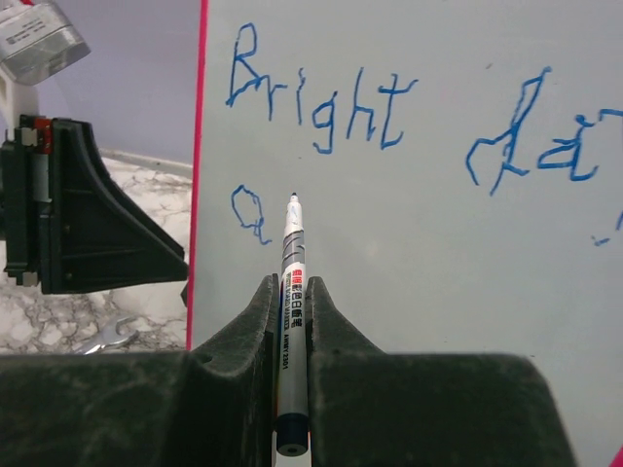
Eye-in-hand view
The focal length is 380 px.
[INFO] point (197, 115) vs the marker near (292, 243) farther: Point (197, 115)
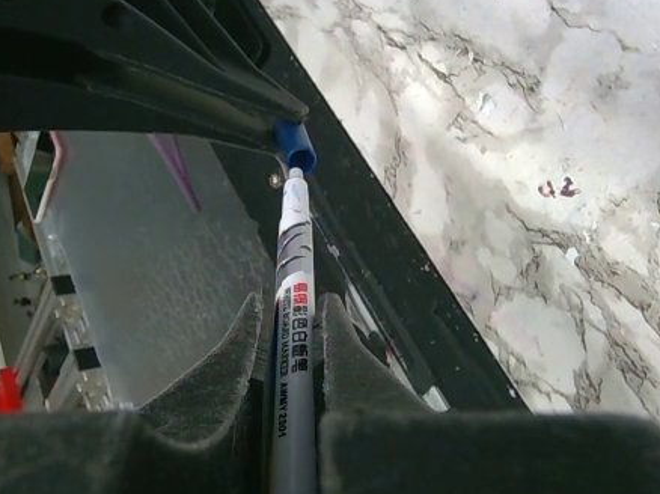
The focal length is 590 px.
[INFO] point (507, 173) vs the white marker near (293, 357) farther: Point (507, 173)
